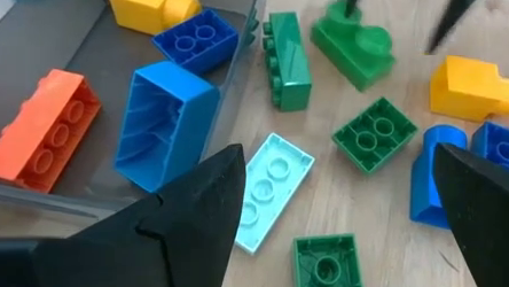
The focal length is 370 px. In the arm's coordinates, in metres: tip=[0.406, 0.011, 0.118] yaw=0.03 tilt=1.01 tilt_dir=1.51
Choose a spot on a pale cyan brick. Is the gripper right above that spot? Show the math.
Pale cyan brick: at (272, 181)
Spot straight below the gripper: (292, 255)
Error right in the picture ≈ -0.014 m
Error up in the picture ≈ 0.038 m
Picture right, in the arm's axes = (cos(yaw), sin(yaw)) = (cos(0.03), sin(0.03)) = (1.000, 0.030)
Picture up, in the arm's axes = (-sin(yaw), cos(yaw)) = (-0.030, 1.000)
Move = error right · picture right + error up · picture up = -0.014 · (1.000, 0.030) + 0.038 · (-0.030, 1.000) = (-0.015, 0.038) m
New position = tip + move = (0.406, 0.011) + (-0.015, 0.038) = (0.391, 0.049) m
Length of the move = √((-0.015)² + 0.038²) = 0.041 m
Lined up (within 0.02 m)? 0.041 ≥ 0.02, so no
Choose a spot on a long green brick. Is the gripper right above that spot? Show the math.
Long green brick: at (287, 59)
Spot straight below the gripper: (292, 255)
Error right in the picture ≈ -0.010 m
Error up in the picture ≈ 0.114 m
Picture right, in the arm's axes = (cos(yaw), sin(yaw)) = (cos(0.03), sin(0.03)) = (1.000, 0.030)
Picture up, in the arm's axes = (-sin(yaw), cos(yaw)) = (-0.030, 1.000)
Move = error right · picture right + error up · picture up = -0.010 · (1.000, 0.030) + 0.114 · (-0.030, 1.000) = (-0.013, 0.114) m
New position = tip + move = (0.406, 0.011) + (-0.013, 0.114) = (0.393, 0.125) m
Length of the move = √((-0.013)² + 0.114²) = 0.115 m
Lined up (within 0.02 m)? 0.115 ≥ 0.02, so no
